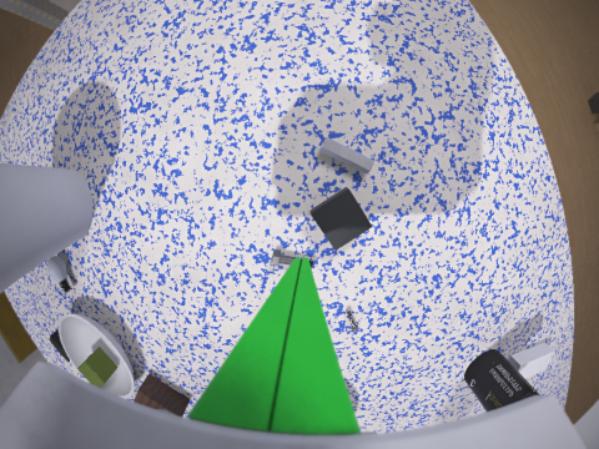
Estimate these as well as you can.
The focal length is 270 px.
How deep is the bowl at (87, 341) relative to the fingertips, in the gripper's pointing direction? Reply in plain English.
About 1.1 centimeters along the axis.
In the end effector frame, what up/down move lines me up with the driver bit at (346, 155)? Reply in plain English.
Move 4.9 centimeters up.
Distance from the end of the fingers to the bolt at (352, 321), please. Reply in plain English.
Estimated at 7.9 centimeters.
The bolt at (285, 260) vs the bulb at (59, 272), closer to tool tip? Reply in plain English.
the bolt
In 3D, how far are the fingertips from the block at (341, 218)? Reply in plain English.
The fingertips are 4.1 centimeters from the block at (341, 218).
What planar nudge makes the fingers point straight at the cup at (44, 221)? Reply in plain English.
Adjust 16.7 centimeters left and 3.1 centimeters up.
